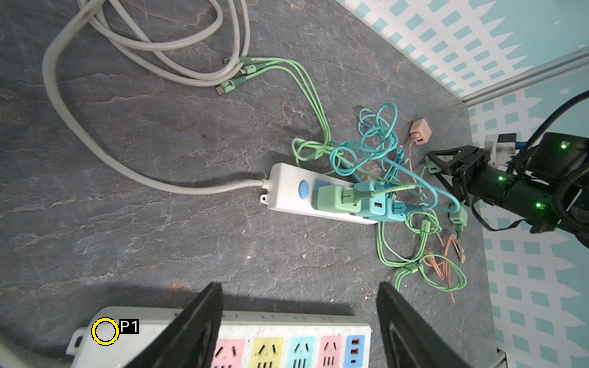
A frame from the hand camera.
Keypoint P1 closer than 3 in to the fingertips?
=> No.
